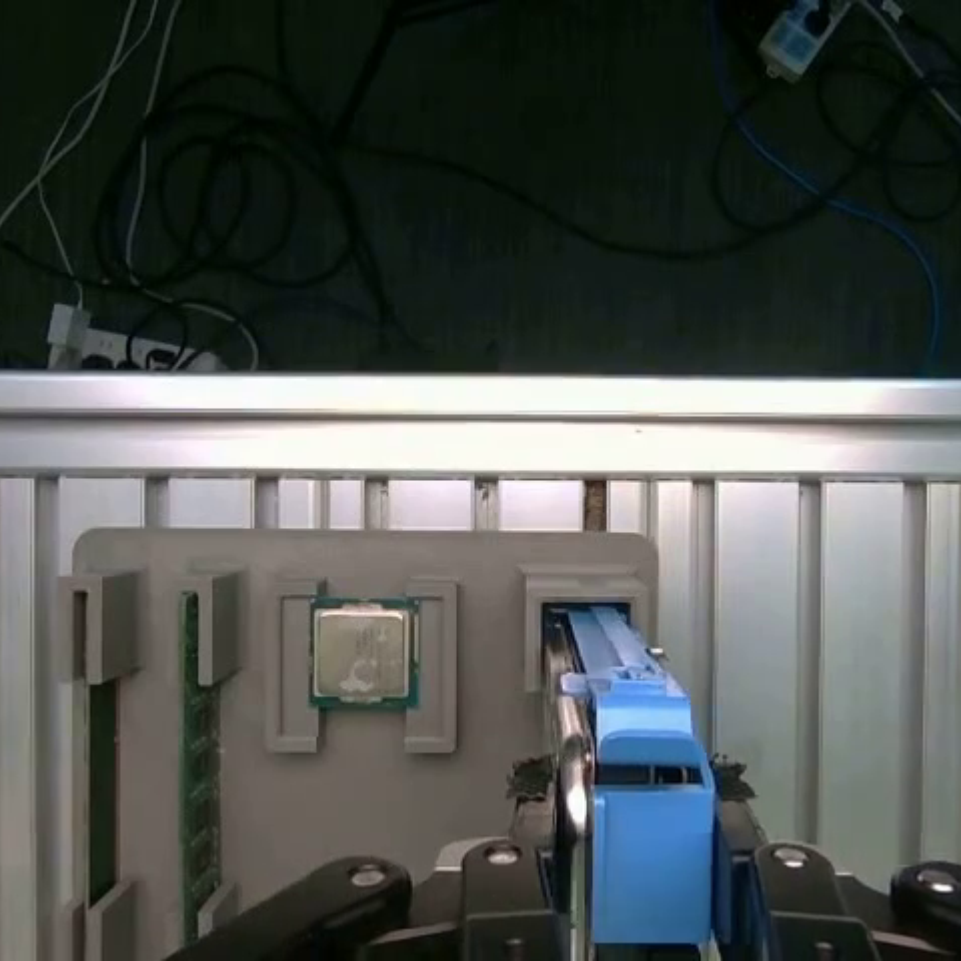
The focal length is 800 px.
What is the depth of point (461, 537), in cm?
28.1
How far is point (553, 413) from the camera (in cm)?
28.7
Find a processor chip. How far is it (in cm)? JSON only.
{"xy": [365, 639], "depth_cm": 26.7}
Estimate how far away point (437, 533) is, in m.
0.281
